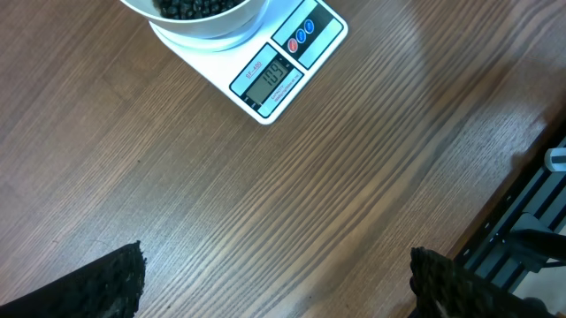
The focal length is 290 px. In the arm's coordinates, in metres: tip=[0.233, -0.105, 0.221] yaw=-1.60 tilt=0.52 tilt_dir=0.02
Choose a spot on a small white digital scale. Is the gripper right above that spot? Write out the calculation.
Small white digital scale: pixel (260, 62)
Where the gripper would land: (288, 202)
Offset right in the picture ≈ -0.033 m
Offset up in the picture ≈ 0.155 m
Picture right, in the arm's axes = (cos(yaw), sin(yaw)) = (cos(-1.60), sin(-1.60)) = (-0.029, -1.000)
Picture up, in the arm's axes = (-sin(yaw), cos(yaw)) = (1.000, -0.029)
Move = offset right × picture right + offset up × picture up = -0.033 × (-0.029, -1.000) + 0.155 × (1.000, -0.029) = (0.156, 0.029) m
Target = tip + move = (0.233, -0.105) + (0.156, 0.029) = (0.389, -0.076) m
Length of the move = √(0.156² + 0.029²) = 0.159 m
Lined up (within 0.02 m)? 0.159 ≥ 0.02, so no
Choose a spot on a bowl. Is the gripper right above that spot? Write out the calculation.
Bowl: pixel (210, 26)
Where the gripper would land: (288, 202)
Offset right in the picture ≈ -0.070 m
Offset up in the picture ≈ 0.160 m
Picture right, in the arm's axes = (cos(yaw), sin(yaw)) = (cos(-1.60), sin(-1.60)) = (-0.029, -1.000)
Picture up, in the arm's axes = (-sin(yaw), cos(yaw)) = (1.000, -0.029)
Move = offset right × picture right + offset up × picture up = -0.070 × (-0.029, -1.000) + 0.160 × (1.000, -0.029) = (0.162, 0.065) m
Target = tip + move = (0.233, -0.105) + (0.162, 0.065) = (0.395, -0.040) m
Length of the move = √(0.162² + 0.065²) = 0.175 m
Lined up (within 0.02 m)? 0.175 ≥ 0.02, so no
